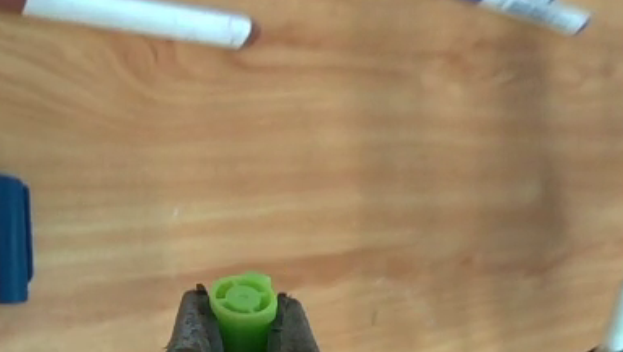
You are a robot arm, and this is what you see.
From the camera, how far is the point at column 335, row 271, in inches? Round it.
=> Estimated at 12 inches.
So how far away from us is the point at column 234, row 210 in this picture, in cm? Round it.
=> Somewhere near 28 centimetres.
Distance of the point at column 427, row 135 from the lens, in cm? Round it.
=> The camera is 36 centimetres from the point at column 427, row 135.
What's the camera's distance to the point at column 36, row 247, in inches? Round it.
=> Looks like 9 inches.
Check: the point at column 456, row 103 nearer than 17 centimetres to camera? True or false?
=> False
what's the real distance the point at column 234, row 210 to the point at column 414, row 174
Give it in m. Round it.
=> That's roughly 0.11 metres.
